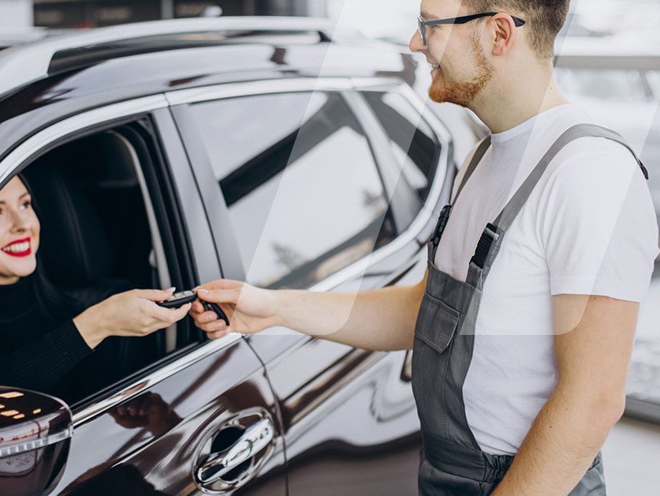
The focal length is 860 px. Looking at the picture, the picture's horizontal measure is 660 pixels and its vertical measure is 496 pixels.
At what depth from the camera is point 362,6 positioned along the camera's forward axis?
209 inches

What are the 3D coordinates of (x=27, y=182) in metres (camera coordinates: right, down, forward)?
(-0.65, -0.14, 1.82)

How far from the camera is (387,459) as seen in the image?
1754mm

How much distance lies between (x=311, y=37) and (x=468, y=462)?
3.72 ft

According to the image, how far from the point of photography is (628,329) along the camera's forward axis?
1202 mm

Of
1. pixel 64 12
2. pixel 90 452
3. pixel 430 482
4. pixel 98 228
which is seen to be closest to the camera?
pixel 90 452

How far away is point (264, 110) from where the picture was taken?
1.78m

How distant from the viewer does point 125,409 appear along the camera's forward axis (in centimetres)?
133

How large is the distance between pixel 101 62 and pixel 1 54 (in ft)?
0.57

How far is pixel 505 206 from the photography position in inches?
51.0

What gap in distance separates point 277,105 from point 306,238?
0.29 m

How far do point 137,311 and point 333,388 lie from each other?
1.32 ft

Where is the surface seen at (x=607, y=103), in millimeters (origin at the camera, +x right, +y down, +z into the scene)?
(2188, -1136, 6900)

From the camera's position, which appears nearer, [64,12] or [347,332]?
[347,332]

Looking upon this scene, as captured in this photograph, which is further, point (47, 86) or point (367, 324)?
point (367, 324)

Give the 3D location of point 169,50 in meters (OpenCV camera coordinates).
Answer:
(-0.30, -0.37, 1.62)

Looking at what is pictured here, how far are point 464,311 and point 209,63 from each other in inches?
27.8

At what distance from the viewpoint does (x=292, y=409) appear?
1524mm

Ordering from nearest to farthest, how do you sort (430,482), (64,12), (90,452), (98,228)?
(90,452) < (430,482) < (98,228) < (64,12)

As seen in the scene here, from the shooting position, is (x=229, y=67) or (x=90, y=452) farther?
(x=229, y=67)

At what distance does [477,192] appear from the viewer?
4.66ft

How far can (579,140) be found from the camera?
4.08 ft

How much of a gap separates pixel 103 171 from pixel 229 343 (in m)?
0.51
